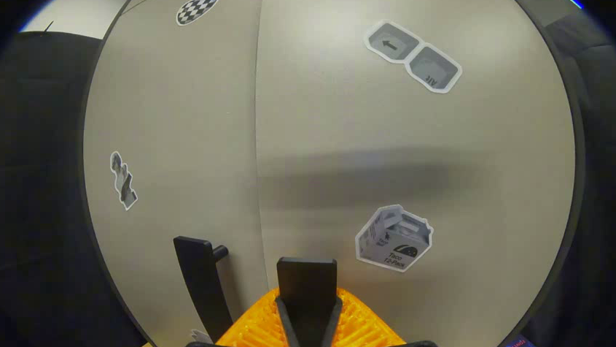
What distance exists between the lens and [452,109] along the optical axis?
11.9cm

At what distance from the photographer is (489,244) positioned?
0.12 m

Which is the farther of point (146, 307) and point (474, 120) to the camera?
point (146, 307)

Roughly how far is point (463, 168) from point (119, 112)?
296 millimetres

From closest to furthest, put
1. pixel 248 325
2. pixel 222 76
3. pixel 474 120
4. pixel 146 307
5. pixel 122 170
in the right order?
pixel 248 325 → pixel 474 120 → pixel 222 76 → pixel 122 170 → pixel 146 307

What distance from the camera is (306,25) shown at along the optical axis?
13.3cm

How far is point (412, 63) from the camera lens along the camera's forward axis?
4.77 inches

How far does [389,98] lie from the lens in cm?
12.7

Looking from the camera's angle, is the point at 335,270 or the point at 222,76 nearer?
the point at 335,270

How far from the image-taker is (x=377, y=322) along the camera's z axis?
82 mm

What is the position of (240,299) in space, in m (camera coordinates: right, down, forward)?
(-0.056, 0.116, 0.160)

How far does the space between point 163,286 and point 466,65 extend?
33.5 cm

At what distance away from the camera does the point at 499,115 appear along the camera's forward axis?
110 mm

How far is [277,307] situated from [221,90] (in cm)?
15.7

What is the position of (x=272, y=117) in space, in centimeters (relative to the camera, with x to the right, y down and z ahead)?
(-2.2, -4.0, 14.2)

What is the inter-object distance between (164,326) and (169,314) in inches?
1.81

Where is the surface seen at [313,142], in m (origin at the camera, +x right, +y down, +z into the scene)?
(0.003, -0.021, 0.138)

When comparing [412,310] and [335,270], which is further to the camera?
[412,310]

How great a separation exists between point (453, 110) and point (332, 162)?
8.5 centimetres

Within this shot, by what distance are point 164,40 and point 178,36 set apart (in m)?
0.02

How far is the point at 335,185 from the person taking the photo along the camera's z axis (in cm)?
13.7

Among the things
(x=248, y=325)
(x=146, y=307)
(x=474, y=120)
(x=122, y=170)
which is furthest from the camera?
(x=146, y=307)

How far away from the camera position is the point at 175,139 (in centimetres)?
15.8
